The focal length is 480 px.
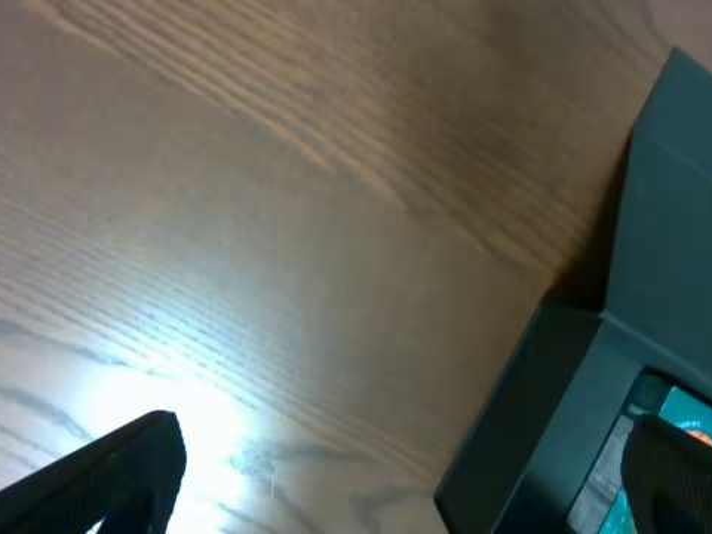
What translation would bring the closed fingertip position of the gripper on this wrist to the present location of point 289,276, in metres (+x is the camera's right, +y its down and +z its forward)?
(-0.055, -0.027, 0.261)

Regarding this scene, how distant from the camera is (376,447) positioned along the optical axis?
371 millimetres

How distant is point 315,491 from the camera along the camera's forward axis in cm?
36.8

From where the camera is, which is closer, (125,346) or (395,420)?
(125,346)

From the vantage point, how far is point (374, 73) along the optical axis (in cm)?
35.3

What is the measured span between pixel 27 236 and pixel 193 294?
0.364ft

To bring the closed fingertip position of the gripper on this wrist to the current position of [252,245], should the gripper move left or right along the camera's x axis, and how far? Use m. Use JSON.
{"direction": "left", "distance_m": 0.080}

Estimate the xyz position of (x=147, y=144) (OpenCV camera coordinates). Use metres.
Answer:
(-0.141, -0.083, 0.341)

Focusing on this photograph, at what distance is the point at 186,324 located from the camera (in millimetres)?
351

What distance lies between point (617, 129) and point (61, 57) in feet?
1.34

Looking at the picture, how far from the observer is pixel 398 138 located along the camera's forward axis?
0.36 meters

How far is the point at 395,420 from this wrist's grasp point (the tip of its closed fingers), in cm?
29.0

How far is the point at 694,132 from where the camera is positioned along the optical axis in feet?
1.25

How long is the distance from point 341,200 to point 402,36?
0.13 m

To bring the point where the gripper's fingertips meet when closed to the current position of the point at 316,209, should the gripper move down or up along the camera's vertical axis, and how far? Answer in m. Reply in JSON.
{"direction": "up", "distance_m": 0.075}

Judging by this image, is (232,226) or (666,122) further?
(666,122)

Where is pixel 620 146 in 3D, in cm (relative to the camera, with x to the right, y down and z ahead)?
(21.8, -10.0, 37.7)

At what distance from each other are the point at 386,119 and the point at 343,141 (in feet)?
0.12

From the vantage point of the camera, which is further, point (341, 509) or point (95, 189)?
point (341, 509)

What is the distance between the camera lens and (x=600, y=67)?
372 mm

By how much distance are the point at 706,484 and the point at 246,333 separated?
31.8 cm

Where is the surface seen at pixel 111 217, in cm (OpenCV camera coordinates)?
(-16.4, -3.4, 34.1)

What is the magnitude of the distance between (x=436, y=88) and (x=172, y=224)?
215 mm

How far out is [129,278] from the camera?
345 millimetres

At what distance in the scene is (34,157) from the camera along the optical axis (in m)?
0.33
